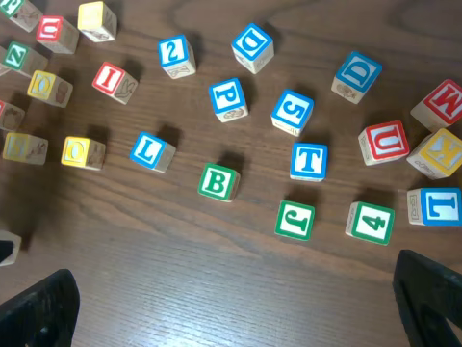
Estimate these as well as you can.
Operator: If the photo is flipped horizontally, on which side of the block @ (443,152) would the yellow-faced cube @ (84,149) appear: right or left?
Robot: right
Operator: If sunlight bounced off a mirror at the block @ (443,152) and landed on the yellow-faced cube @ (84,149), which way in the frame would the reflected light travel, right or left?
Robot: left
